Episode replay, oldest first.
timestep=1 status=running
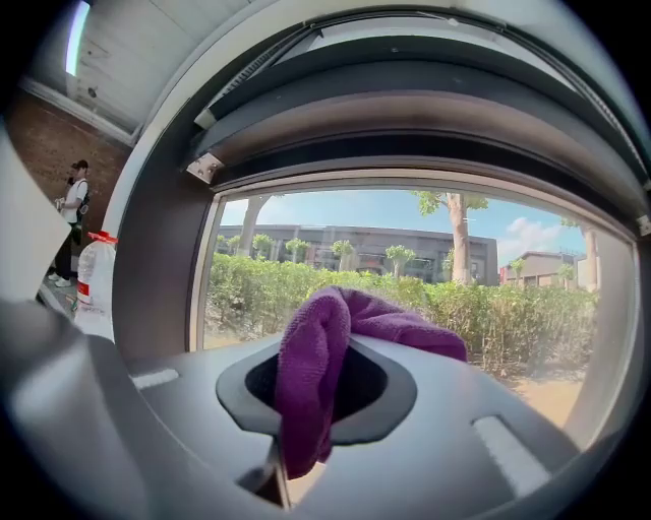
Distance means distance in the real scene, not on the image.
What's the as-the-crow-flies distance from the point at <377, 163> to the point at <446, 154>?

About 62 mm.

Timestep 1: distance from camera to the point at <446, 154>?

About 98 mm.

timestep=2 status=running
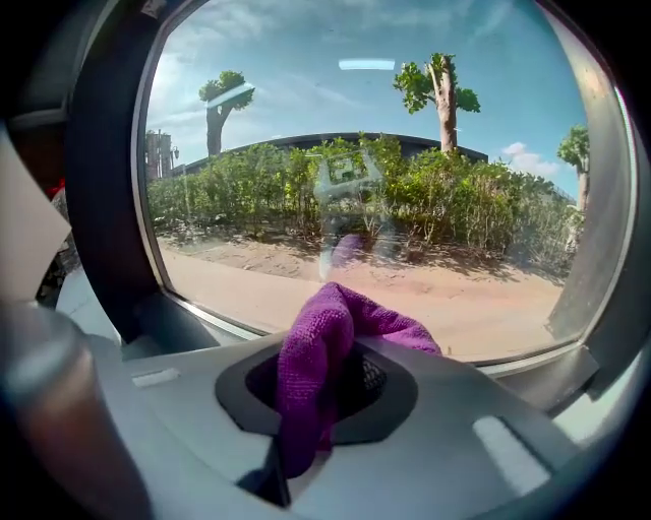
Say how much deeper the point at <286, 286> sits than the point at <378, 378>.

About 399 mm.

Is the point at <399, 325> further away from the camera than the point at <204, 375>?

Yes.

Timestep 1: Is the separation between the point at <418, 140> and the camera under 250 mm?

Yes.

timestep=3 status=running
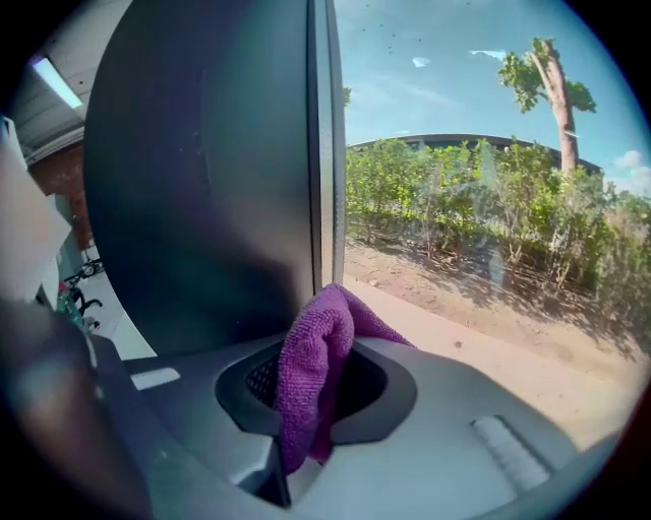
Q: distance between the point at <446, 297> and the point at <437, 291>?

About 42 mm.

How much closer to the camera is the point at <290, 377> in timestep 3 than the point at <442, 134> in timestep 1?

41 mm.

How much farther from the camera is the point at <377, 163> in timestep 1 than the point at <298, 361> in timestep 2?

65 mm.

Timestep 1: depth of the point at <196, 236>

About 208 mm.

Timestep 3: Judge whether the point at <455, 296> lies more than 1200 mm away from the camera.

No.

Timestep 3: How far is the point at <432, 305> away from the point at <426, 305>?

About 27 mm.

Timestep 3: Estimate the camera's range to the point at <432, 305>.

About 474 mm.

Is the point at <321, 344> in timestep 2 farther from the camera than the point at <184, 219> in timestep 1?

No.

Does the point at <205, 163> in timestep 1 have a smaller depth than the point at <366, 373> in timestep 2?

No.

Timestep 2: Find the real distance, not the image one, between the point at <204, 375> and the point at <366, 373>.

About 69 mm.

